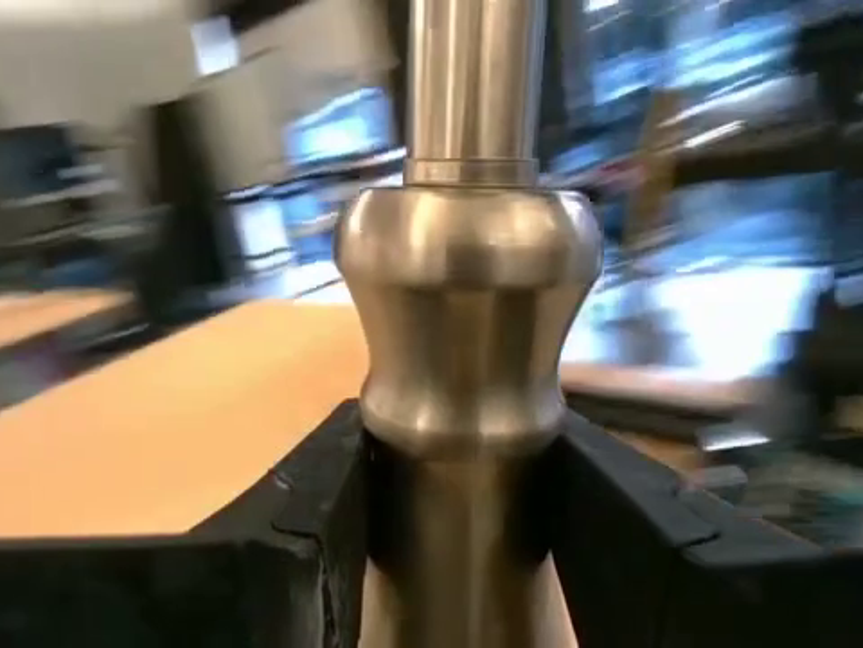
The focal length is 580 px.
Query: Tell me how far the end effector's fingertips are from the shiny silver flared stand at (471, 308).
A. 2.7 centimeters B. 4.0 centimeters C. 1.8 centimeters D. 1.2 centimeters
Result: B
